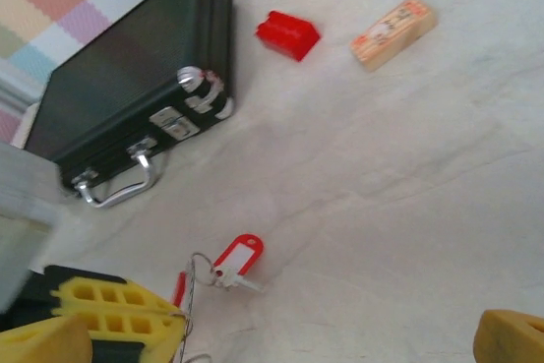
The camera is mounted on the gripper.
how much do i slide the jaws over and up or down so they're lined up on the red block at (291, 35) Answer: right by 0.5 in, then up by 1.7 in
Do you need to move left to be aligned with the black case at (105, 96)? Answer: yes
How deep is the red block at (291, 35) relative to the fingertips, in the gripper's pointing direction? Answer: 12.1 in
